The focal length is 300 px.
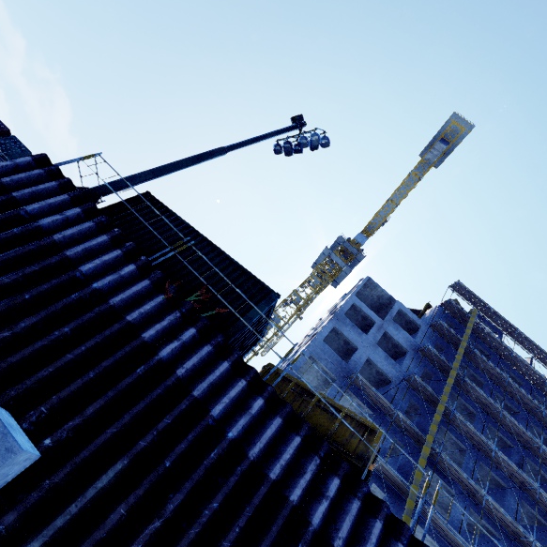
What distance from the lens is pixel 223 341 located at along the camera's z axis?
6418 mm

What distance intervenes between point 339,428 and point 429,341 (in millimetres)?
24451

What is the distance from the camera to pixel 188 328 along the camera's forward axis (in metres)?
6.30

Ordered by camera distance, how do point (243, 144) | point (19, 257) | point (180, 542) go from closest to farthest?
point (180, 542), point (19, 257), point (243, 144)

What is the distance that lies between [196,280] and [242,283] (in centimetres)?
132

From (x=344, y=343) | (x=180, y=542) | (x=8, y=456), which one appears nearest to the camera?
(x=8, y=456)

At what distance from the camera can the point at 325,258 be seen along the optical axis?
4822cm

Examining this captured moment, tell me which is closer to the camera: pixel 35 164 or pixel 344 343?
pixel 35 164

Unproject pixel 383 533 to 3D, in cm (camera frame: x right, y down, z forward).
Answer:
(201, 478, 543)

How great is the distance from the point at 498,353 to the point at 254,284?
35.3 meters

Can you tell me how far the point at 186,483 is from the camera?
4772 mm

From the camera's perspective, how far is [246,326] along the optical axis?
25.9 feet

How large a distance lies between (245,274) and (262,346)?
28523 millimetres

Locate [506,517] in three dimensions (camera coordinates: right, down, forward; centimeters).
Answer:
(1664, 1749, 2129)

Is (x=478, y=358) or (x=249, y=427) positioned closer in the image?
(x=249, y=427)

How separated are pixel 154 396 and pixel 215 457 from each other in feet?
4.94

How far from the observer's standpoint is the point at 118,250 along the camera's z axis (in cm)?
677

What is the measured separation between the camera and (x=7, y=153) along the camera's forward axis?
23.4 m

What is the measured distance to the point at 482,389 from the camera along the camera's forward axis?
97.1ft

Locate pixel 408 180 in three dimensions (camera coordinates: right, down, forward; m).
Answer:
(21.34, -14.59, 47.93)

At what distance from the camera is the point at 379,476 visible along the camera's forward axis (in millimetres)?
21335

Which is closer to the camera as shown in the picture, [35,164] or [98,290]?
[98,290]

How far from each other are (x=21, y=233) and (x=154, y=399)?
4507mm
